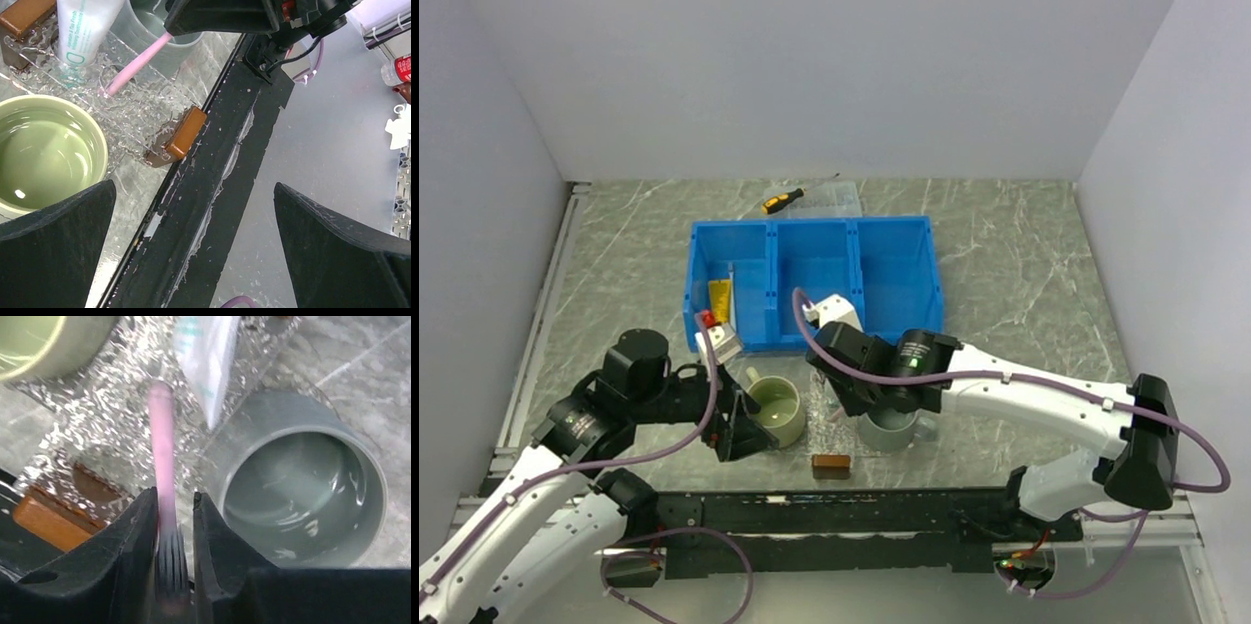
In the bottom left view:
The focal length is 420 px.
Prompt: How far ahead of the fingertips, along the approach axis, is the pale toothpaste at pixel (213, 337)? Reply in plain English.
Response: 0.025 m or so.

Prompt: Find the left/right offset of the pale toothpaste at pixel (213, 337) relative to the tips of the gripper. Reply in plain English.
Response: About 0.013 m right.

